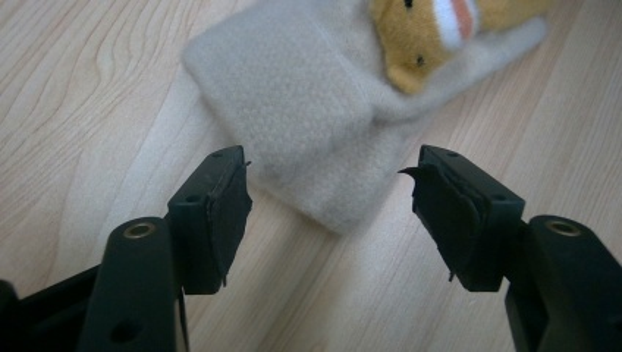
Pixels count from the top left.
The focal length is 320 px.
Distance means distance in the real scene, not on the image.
What distance separates pixel (84, 165) from pixel (322, 223)? No need to be exact.
=> 4 in
What distance separates pixel (344, 104) from pixel (24, 213)? No need to be exact.
=> 6 in
What distance separates pixel (373, 279) from pixel (470, 129)? No need to be exact.
=> 4 in
How far is pixel (470, 129) from where the picture was taken? No need to be exact.
=> 6 in
Work out how far pixel (344, 104) is from the camera's viewpoint. No need to be exact.
=> 5 in
Depth reading at pixel (84, 165)? No need to be exact.
=> 6 in
